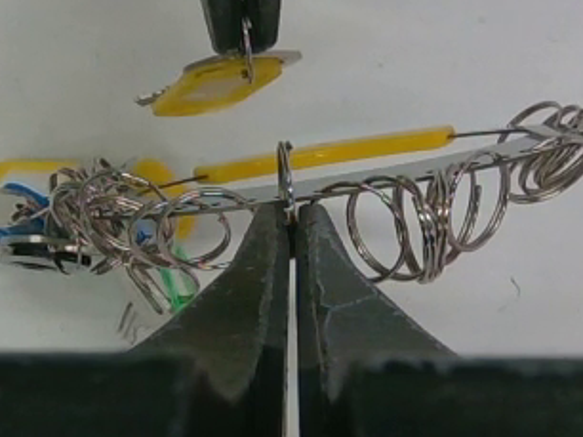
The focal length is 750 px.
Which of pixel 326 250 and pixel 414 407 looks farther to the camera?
pixel 326 250

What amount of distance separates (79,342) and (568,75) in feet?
0.85

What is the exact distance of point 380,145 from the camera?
0.31 meters

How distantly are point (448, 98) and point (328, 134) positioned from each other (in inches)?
2.53

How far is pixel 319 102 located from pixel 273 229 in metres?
0.18

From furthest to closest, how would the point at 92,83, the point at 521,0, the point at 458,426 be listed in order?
the point at 521,0
the point at 92,83
the point at 458,426

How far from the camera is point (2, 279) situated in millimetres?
251

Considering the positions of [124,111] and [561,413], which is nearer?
[561,413]

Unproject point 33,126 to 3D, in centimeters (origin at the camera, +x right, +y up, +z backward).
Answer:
(-8.8, 3.2, -25.4)

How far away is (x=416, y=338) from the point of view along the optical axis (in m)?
0.08

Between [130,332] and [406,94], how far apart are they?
0.15 meters

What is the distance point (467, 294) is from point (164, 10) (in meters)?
0.18

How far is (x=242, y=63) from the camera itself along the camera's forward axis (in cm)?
14.9

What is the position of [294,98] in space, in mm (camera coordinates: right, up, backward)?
(1, 48, -296)

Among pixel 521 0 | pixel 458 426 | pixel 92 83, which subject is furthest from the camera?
pixel 521 0

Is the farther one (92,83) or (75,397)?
(92,83)

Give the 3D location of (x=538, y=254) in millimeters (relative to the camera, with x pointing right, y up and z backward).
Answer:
(116, -16, -350)

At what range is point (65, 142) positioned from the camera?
0.849 feet

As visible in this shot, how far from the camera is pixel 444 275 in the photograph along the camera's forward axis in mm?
327

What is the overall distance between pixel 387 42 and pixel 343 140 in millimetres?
49

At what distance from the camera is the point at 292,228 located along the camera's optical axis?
0.13 metres

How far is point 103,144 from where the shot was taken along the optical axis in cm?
26.4

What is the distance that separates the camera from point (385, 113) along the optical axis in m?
0.32
